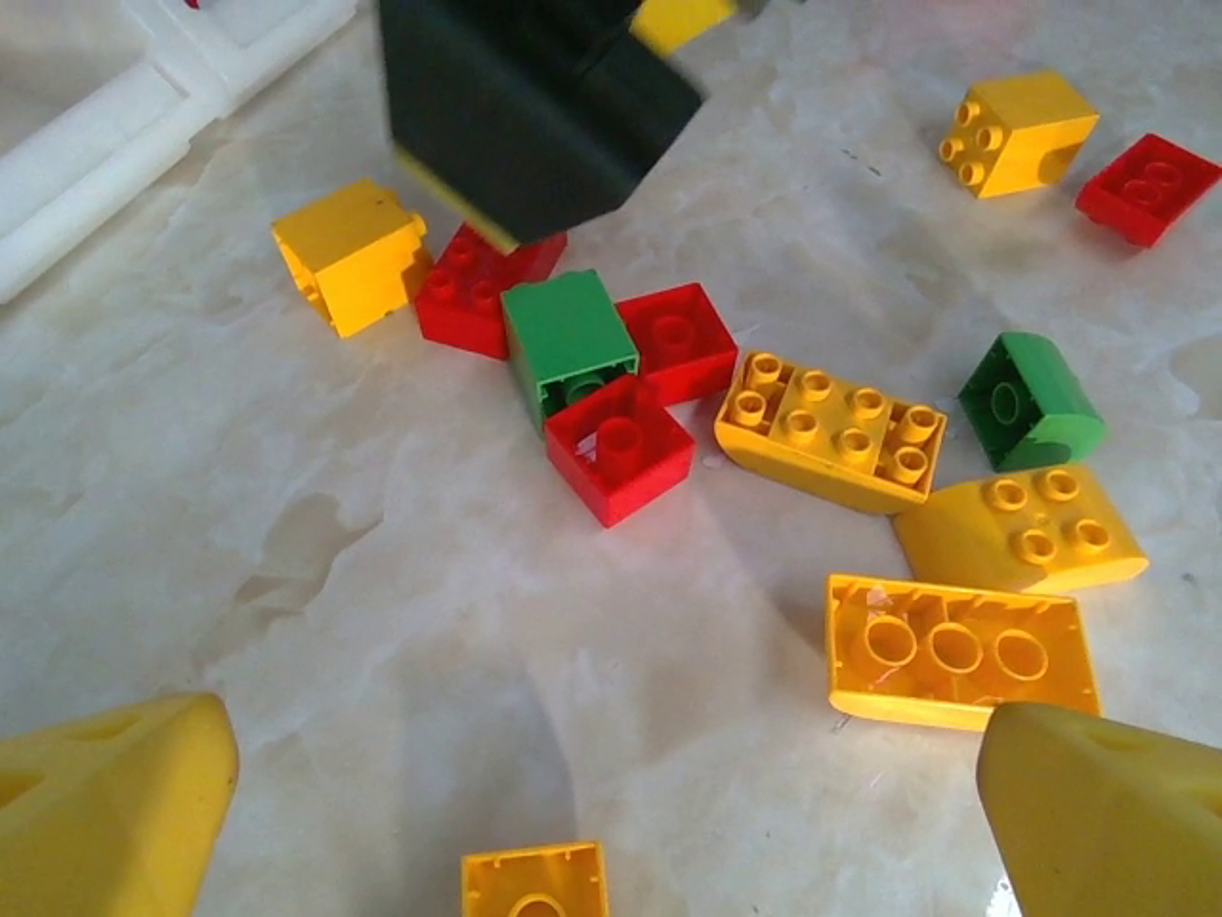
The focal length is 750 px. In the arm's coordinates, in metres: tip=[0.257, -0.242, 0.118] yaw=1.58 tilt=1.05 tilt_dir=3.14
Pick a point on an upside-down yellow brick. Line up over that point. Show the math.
Upside-down yellow brick: pixel (961, 654)
Spot straight below the gripper: (594, 842)
Gap right in the picture ≈ 0.090 m
Gap up in the picture ≈ 0.041 m
Picture right, in the arm's axes = (cos(yaw), sin(yaw)) = (cos(1.58), sin(1.58)) = (-0.009, 1.000)
Picture up, in the arm's axes = (-sin(yaw), cos(yaw)) = (-1.000, -0.009)
Move = gap right · picture right + gap up · picture up = 0.090 · (-0.009, 1.000) + 0.041 · (-1.000, -0.009) = (-0.042, 0.090) m
Goal = tip + move = (0.257, -0.242) + (-0.042, 0.090) = (0.215, -0.152) m
Length of the move = √((-0.042)² + 0.090²) = 0.099 m
Lined up already (within 0.02 m)? 0.099 ≥ 0.02, so no
